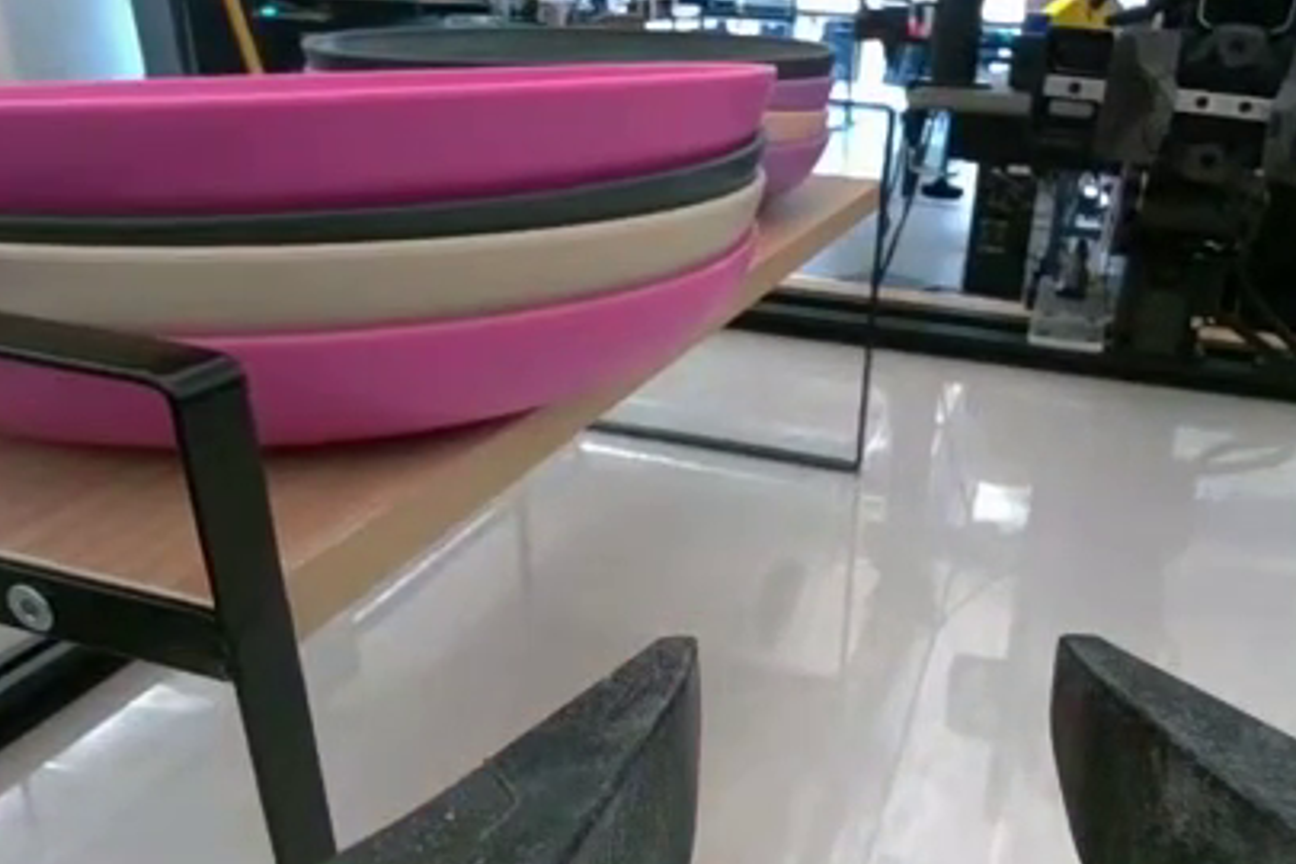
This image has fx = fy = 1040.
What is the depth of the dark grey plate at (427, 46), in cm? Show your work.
Real span ~ 18.4 cm
Edge pixels: (305, 45), (830, 56)
Span in the image = sqrt((830 - 305)**2 + (56 - 45)**2) = 525 px
Distance from the camera = focal length * real span / span in the image = 1040 * 18.4 / 525 = 36.4 cm
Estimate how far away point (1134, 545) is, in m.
0.483
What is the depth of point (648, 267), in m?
0.190
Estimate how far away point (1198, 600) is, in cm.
44.1
